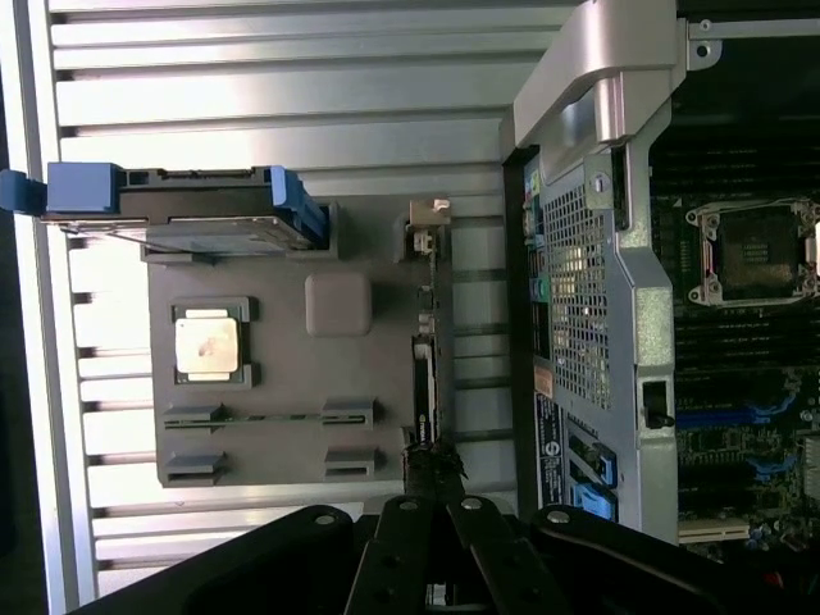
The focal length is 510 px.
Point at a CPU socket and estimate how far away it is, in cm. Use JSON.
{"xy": [759, 244], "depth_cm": 35.7}
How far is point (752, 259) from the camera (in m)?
0.36
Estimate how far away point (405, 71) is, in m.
0.36
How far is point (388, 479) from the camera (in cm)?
36.8
